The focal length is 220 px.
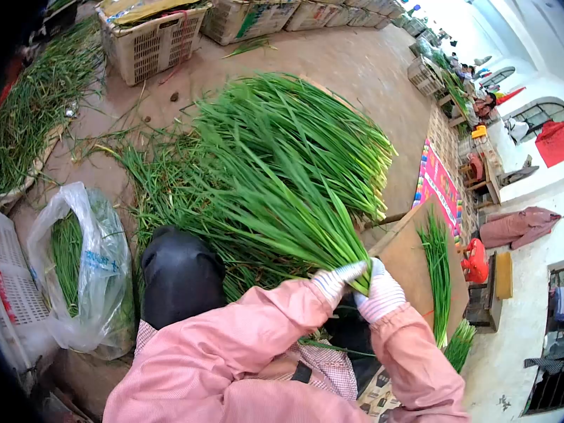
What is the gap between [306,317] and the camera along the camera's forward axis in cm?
28.9

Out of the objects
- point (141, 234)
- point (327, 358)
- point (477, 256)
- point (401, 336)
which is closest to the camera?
point (401, 336)

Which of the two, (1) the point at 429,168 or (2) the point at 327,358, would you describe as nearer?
(2) the point at 327,358

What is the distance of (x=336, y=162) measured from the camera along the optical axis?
0.505 metres

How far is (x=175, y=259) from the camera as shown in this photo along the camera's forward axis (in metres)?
0.276

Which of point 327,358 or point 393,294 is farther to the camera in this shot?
point 327,358

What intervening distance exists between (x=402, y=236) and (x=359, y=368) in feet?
1.276

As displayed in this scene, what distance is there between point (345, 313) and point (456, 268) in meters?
0.574

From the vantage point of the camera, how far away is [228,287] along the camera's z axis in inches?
20.08

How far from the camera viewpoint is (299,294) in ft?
1.028

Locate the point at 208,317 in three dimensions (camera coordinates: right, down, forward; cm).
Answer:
(-10.4, 14.4, 26.0)

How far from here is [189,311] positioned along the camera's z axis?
0.289m

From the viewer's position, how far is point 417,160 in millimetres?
1433

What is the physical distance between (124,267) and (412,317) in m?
0.730

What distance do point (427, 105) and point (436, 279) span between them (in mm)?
2586

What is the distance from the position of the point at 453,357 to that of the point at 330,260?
1748 millimetres

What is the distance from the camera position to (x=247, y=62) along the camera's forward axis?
1005 mm

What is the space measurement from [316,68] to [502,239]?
2.485 metres

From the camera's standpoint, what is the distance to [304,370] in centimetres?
32.3

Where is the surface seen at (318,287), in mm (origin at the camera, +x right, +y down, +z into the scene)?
(55, 116, 316)

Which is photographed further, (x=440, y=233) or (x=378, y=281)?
(x=440, y=233)

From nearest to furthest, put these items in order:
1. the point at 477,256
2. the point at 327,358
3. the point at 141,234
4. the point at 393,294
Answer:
the point at 393,294 → the point at 327,358 → the point at 141,234 → the point at 477,256

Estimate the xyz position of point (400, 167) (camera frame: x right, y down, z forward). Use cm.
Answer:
(82.3, -31.3, 133.8)
